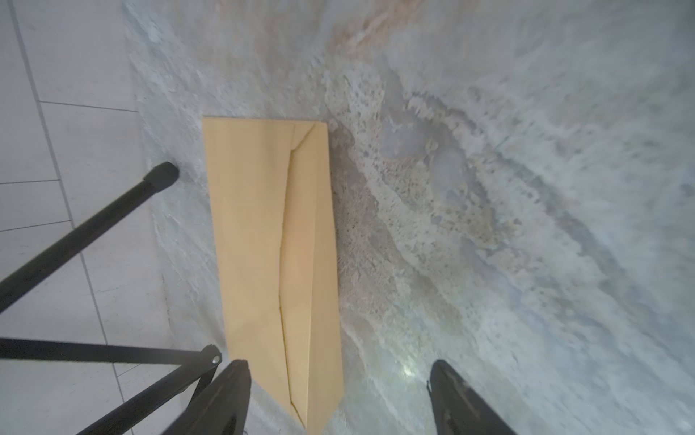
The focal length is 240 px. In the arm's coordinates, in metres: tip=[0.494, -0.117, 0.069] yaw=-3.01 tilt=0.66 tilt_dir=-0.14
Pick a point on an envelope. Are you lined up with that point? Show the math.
Envelope: at (270, 245)
Going straight down, the gripper lands at: (389, 311)
Error right in the image ≈ -0.086 m
Error up in the image ≈ 0.017 m
Image right, in the arm's axes = (cos(yaw), sin(yaw)) = (cos(-3.01), sin(-3.01)) = (-0.991, -0.131)
Image up, in the arm's axes = (-sin(yaw), cos(yaw)) = (0.131, -0.991)
Move = error right · image right + error up · image up = -0.086 · (-0.991, -0.131) + 0.017 · (0.131, -0.991) = (0.087, -0.006) m
Target = tip + move = (0.494, -0.117) + (0.087, -0.006) = (0.581, -0.123) m
Distance to move = √(0.087² + (-0.006)²) = 0.087 m
Lined up (within 0.02 m)? 0.087 ≥ 0.02, so no
